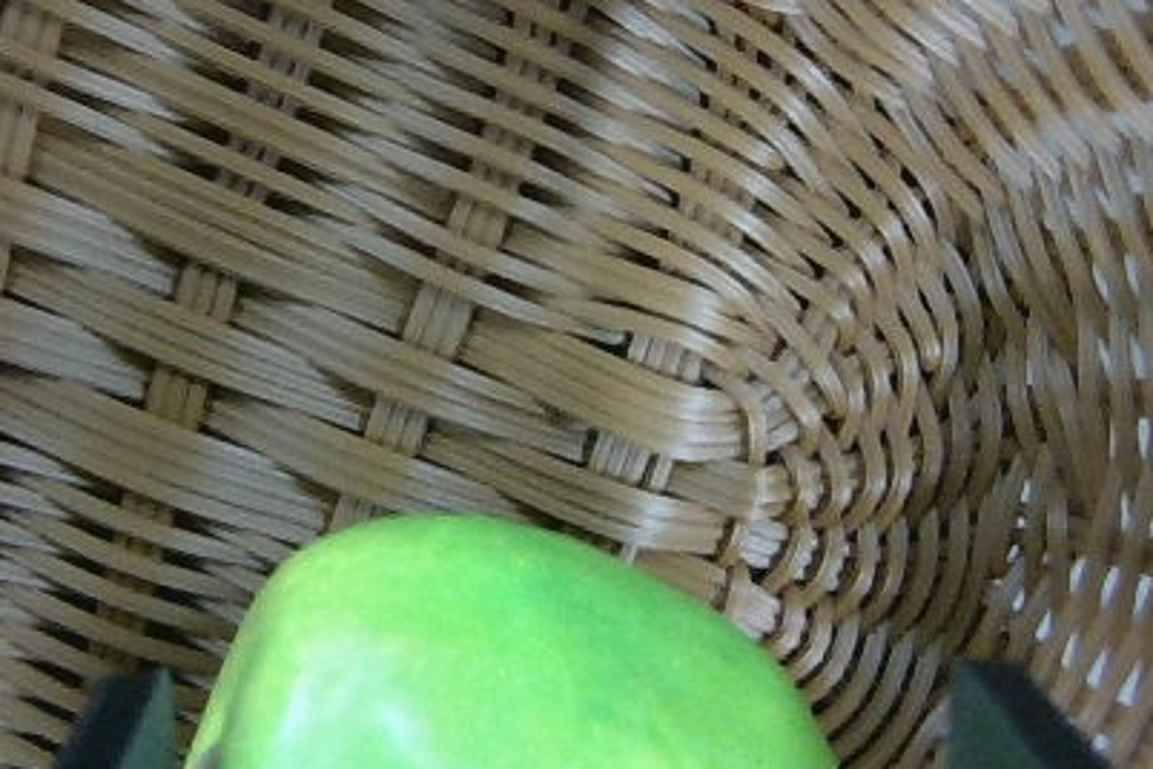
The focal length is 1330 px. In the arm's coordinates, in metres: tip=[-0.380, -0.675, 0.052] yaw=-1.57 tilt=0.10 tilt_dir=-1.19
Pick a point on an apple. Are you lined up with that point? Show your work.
Apple: at (466, 713)
Spot straight below the gripper: (557, 713)
Offset right in the image ≈ -0.013 m
Offset up in the image ≈ 0.007 m
Image right, in the arm's axes = (cos(yaw), sin(yaw)) = (cos(-1.57), sin(-1.57)) = (0.001, -1.000)
Image up, in the arm's axes = (-sin(yaw), cos(yaw)) = (1.000, 0.001)
Move = offset right × image right + offset up × image up = -0.013 × (0.001, -1.000) + 0.007 × (1.000, 0.001) = (0.007, 0.013) m
New position = tip + move = (-0.380, -0.675) + (0.007, 0.013) = (-0.373, -0.662) m
Distance to move = √(0.007² + 0.013²) = 0.015 m
Lined up (within 0.02 m)? 0.015 < 0.02, so yes
